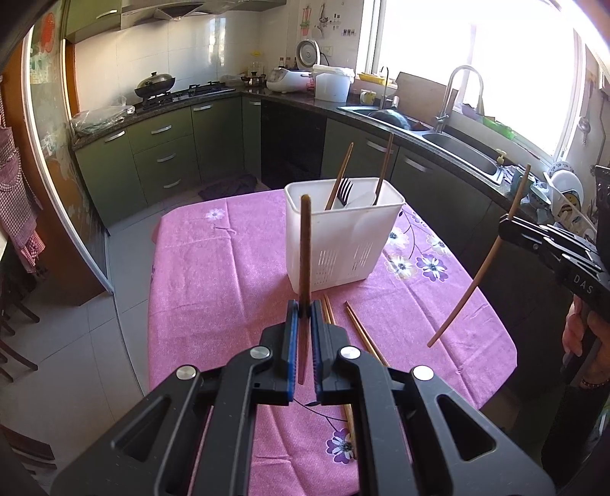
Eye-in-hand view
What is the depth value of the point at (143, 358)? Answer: 84.5 cm.
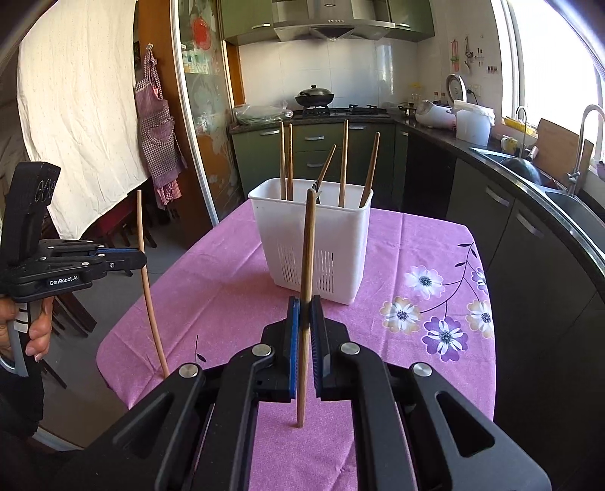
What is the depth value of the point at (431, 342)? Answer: 25.4 cm.
